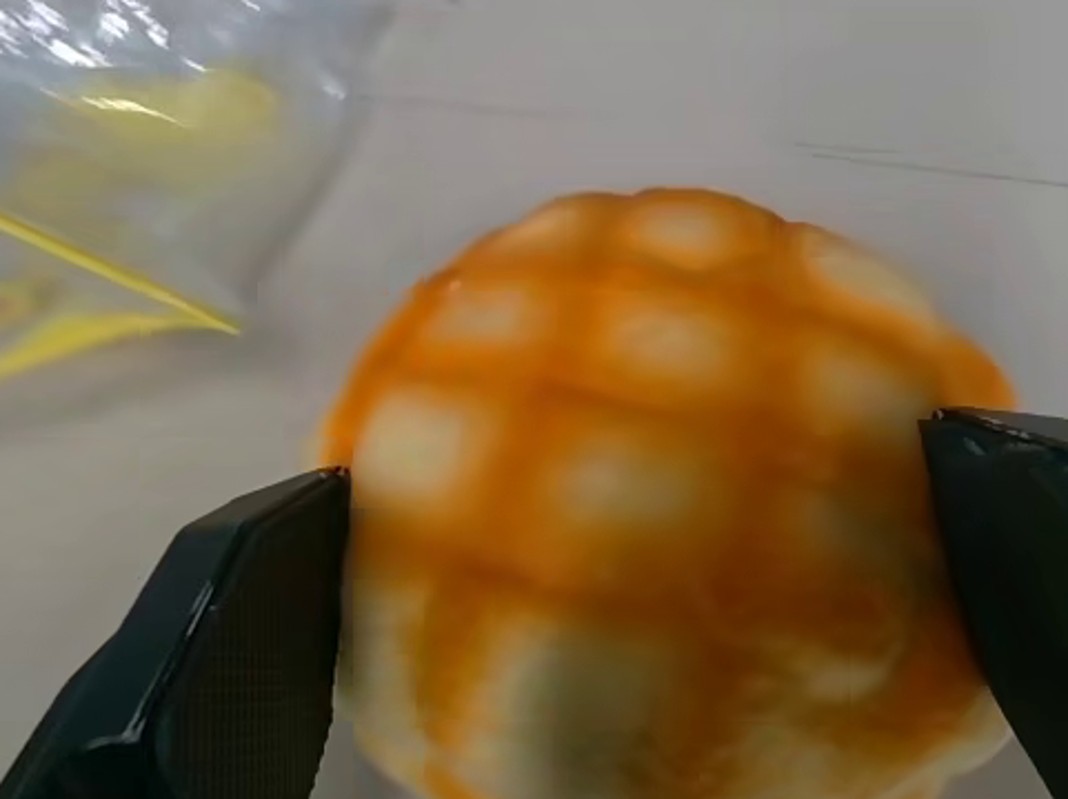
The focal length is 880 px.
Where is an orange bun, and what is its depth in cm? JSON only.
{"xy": [656, 538], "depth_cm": 7.8}
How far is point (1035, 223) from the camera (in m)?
0.145
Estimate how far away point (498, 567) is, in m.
0.080
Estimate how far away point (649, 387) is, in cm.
8.5
